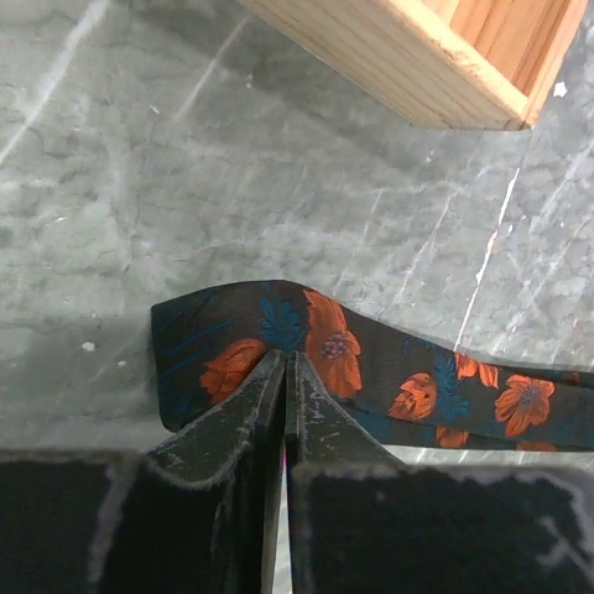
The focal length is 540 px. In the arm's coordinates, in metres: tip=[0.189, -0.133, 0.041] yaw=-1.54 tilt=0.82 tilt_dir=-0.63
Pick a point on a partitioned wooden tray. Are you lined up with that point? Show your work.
Partitioned wooden tray: at (453, 58)
Spot straight below the gripper: (236, 331)
Error right in the picture ≈ 0.034 m
Error up in the picture ≈ 0.079 m
Picture right, in the arm's axes = (cos(yaw), sin(yaw)) = (cos(-1.54), sin(-1.54)) = (0.031, -1.000)
Picture up, in the arm's axes = (-sin(yaw), cos(yaw)) = (1.000, 0.031)
Move = error right · picture right + error up · picture up = 0.034 · (0.031, -1.000) + 0.079 · (1.000, 0.031) = (0.080, -0.032) m
Goal = tip + move = (0.189, -0.133) + (0.080, -0.032) = (0.269, -0.165) m
Distance to move = √(0.080² + (-0.032)²) = 0.086 m
Lined up (within 0.02 m)? 0.086 ≥ 0.02, so no
